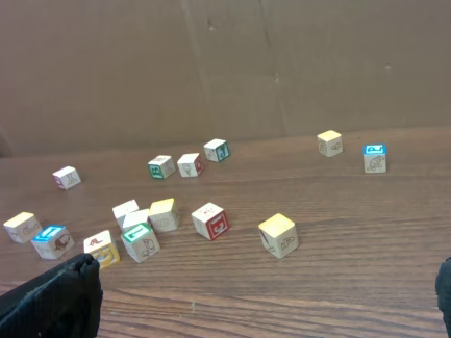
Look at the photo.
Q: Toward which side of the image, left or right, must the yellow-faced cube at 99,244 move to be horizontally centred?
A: right
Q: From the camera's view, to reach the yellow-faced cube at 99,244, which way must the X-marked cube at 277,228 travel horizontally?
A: left
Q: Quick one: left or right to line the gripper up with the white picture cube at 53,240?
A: left
